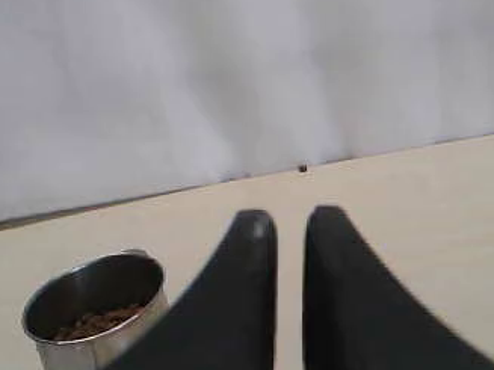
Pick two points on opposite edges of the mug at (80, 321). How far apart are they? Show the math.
Physical size ≈ 8.4 cm
Edge pixels: (36, 349), (163, 270)
Size in pixels = √((163 − 36)² + (349 − 270)²) = 150 px
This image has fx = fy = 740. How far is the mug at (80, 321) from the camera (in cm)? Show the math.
Distance = focal length × physical size / size in pixels = 740 × 8.4 / 150 = 41.4 cm
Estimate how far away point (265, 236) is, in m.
0.104
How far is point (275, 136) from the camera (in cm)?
71.4
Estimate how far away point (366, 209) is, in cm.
62.4
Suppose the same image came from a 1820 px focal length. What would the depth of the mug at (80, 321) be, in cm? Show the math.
Distance = focal length × physical size / size in pixels = 1820 × 8.4 / 150 = 101.9 cm
